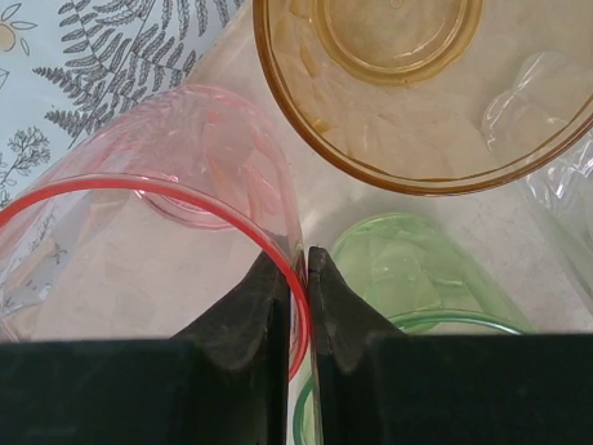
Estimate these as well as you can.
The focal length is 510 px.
The straight-line distance between the translucent pink plastic tumbler at <119, 254> and the spot at <437, 97> is 165 millimetres.
With the spot at <437, 97> set to zero depth, the spot at <542, 317> sits at 43 millimetres.
The camera is separated from the translucent pink plastic tumbler at <119, 254> by 247 millimetres.
Of the spot at <459, 200> and the spot at <558, 120>, the one nearer the lens is the spot at <558, 120>.
